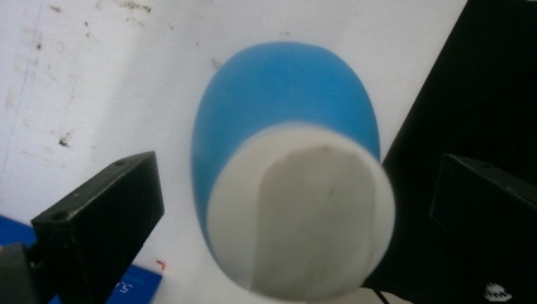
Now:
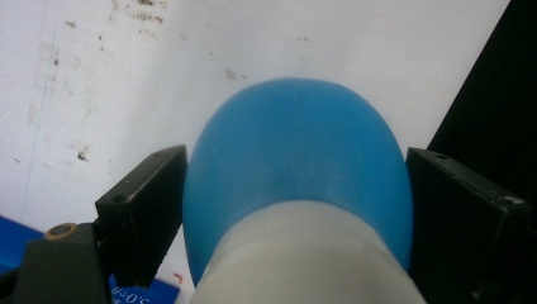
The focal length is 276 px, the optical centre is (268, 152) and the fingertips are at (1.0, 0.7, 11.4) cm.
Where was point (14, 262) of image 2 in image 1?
out of view
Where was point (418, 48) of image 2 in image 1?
[388, 45]
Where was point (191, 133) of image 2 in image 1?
[177, 119]
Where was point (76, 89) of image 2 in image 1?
[59, 74]
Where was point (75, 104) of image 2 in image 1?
[58, 89]
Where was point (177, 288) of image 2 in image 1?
[160, 275]
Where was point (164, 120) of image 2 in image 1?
[149, 107]
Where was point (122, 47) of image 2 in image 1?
[108, 34]
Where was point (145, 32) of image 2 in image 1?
[132, 20]
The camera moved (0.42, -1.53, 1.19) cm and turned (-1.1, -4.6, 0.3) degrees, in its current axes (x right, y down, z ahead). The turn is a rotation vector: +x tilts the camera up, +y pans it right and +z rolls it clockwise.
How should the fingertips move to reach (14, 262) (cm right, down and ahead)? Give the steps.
In image 1: out of view, so can't triangulate
Depth ≈ 21.0 cm
Right of the camera ≈ -19.5 cm
Down from the camera ≈ 8.5 cm
From the fingertips = (right, down, depth) − fingertips = (-19.5, 8.5, 21.0) − (1.0, 0.7, 11.4) = (-20.5, 7.8, 9.6) cm
Is that point where the fingertips would close? no
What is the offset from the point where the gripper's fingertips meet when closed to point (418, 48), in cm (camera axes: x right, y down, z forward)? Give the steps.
In image 1: (388, 45)
Lens distortion: small
Corrected for the turn = (388, 45) rotated by (1.1, 4.6, -0.3) degrees = (416, 34)
Disparity in y = 34 − 48 = -14 px
Pixels from centre = 34 − 152 = -118 px
Depth = (focal length × move down − pixels from centre × move ahead) ÷ disparity = (276 × (-1.53) − (-118) × 1.19) ÷ (-14) = (-422.28 − (-140.42)) ÷ (-14) = -281.86 ÷ (-14) = 20.1 cm
Right of the camera = (x − centre x) × depth ÷ focal length = (418 − 268) × 20.1 ÷ 276 = 10.9 cm
Down from the camera = (y − centre y) × depth ÷ focal length = (48 − 152) × 20.1 ÷ 276 = -7.6 cm
From the fingertips = (right, down, depth) − fingertips = (10.9, -7.6, 20.1) − (1.0, 0.7, 11.4) = (9.9, -8.3, 8.7) cm
Is that point where the fingertips would close? no
